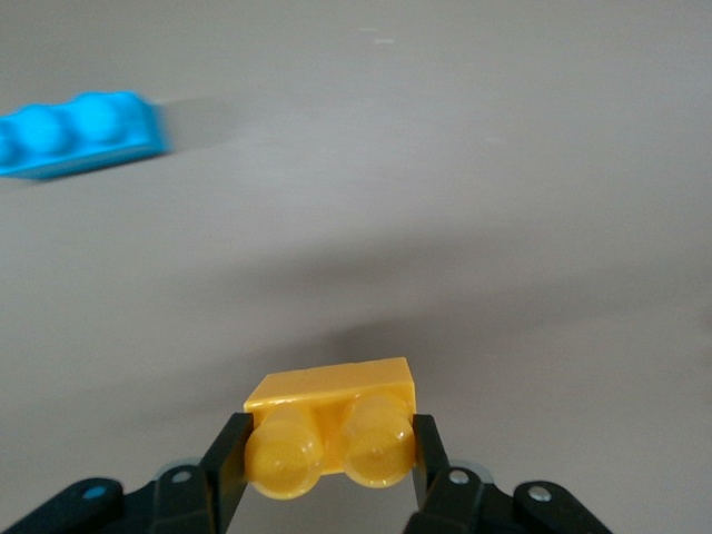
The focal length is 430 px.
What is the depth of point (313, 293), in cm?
31.6
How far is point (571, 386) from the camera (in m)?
0.338
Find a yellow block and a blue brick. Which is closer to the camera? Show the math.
Yellow block: pixel (327, 419), depth ~ 15.7 cm
Blue brick: pixel (97, 130), depth ~ 24.4 cm
Depths: 15.7 < 24.4
Answer: yellow block
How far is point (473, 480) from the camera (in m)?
0.113
